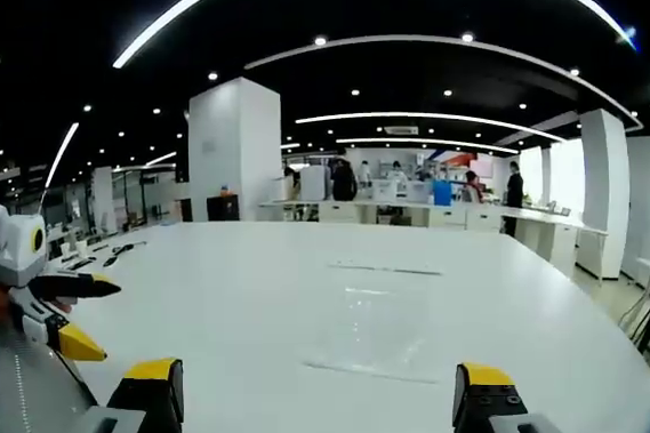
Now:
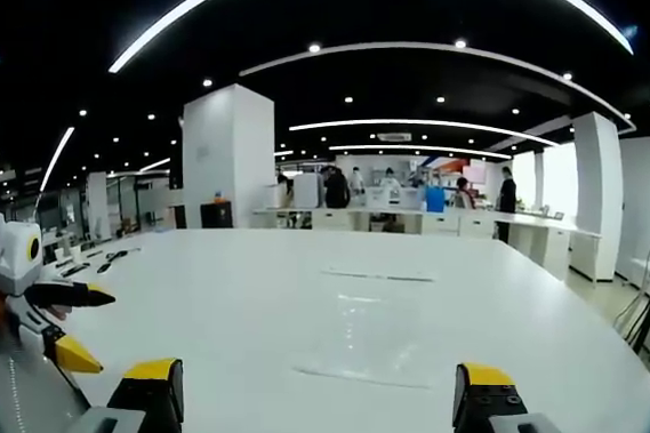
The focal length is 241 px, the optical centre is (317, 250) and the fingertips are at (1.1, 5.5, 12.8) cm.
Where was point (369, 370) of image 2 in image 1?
[376, 364]
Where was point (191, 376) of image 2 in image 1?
[192, 373]
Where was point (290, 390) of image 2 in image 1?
[296, 384]
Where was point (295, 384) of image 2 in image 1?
[300, 378]
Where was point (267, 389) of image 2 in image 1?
[272, 383]
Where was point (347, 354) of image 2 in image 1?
[354, 348]
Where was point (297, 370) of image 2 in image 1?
[302, 364]
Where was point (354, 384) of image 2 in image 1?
[360, 378]
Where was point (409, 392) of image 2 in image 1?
[416, 386]
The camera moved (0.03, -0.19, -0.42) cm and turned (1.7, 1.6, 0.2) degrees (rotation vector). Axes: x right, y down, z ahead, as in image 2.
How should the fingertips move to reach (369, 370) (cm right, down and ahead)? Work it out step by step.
Match in image 1: (376, 364)
Lens distortion: too large to triangulate
Depth by eye ~ 27.4 cm
Right of the camera ~ 6.5 cm
Down from the camera ~ 15.3 cm
From the fingertips = (right, down, depth) - fingertips = (6.5, 15.3, 27.4) - (1.1, 5.5, 12.8) = (5.4, 9.8, 14.6) cm
Between the fingers? no
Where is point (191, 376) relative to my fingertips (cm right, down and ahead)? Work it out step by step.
Match in image 1: (192, 373)
Lens distortion: too large to triangulate
Depth by eye ~ 25.1 cm
Right of the camera ~ -16.5 cm
Down from the camera ~ 16.5 cm
From the fingertips = (right, down, depth) - fingertips = (-16.5, 16.5, 25.1) - (1.1, 5.5, 12.8) = (-17.6, 11.0, 12.3) cm
Between the fingers? no
